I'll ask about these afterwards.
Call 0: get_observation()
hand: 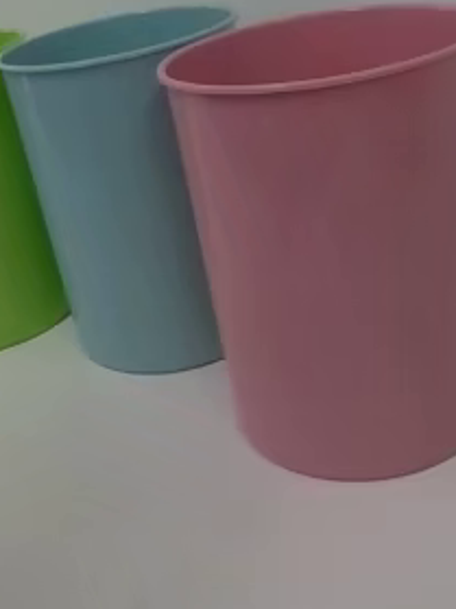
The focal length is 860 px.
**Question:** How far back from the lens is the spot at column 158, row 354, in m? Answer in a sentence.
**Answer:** The scene depth at the spot at column 158, row 354 is 0.593 m.

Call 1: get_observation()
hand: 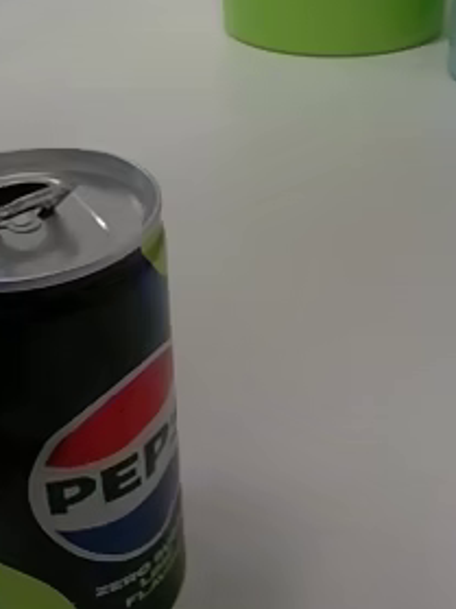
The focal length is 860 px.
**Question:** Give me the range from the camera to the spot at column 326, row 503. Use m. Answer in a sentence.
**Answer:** From the viewpoint of this photo, the spot at column 326, row 503 is 0.233 m away.

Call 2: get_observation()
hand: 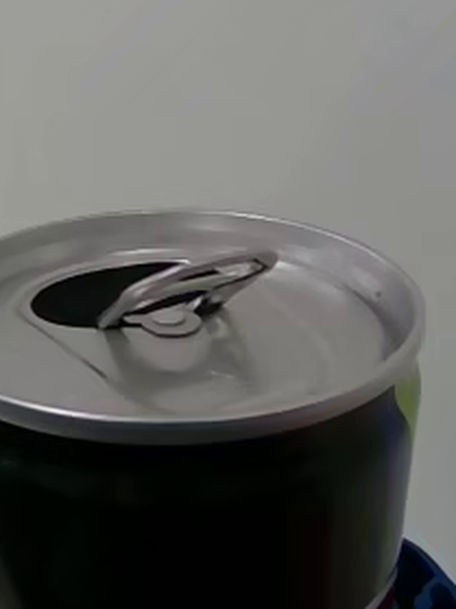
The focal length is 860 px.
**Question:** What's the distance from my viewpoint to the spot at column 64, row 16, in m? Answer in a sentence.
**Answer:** The photo places the spot at column 64, row 16 at a depth of 0.277 m.

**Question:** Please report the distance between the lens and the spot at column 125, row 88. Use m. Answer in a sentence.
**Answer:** The photo places the spot at column 125, row 88 at a depth of 0.277 m.

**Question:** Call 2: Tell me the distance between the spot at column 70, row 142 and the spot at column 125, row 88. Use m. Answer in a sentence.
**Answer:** The real-world distance between the spot at column 70, row 142 and the spot at column 125, row 88 is approximately 0.035 m.

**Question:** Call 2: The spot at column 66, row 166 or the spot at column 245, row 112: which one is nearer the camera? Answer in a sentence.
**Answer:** Of the spot at column 66, row 166 and the spot at column 245, row 112, the lower depth value goes to the spot at column 245, row 112.

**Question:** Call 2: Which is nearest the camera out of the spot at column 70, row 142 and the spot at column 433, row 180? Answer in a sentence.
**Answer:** Of the spot at column 70, row 142 and the spot at column 433, row 180, nearest the camera position is the spot at column 433, row 180.

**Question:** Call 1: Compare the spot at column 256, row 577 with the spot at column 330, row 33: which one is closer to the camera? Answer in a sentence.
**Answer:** Of the spot at column 330, row 33 and the spot at column 256, row 577, the one nearer the lens is the spot at column 256, row 577.

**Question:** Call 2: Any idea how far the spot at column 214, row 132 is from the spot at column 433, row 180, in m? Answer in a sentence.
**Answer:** A straight line from the spot at column 214, row 132 to the spot at column 433, row 180 would be 0.070 m long.

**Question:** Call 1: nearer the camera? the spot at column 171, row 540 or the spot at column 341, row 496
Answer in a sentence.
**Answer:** Of the spot at column 341, row 496 and the spot at column 171, row 540, the one nearer the lens is the spot at column 171, row 540.

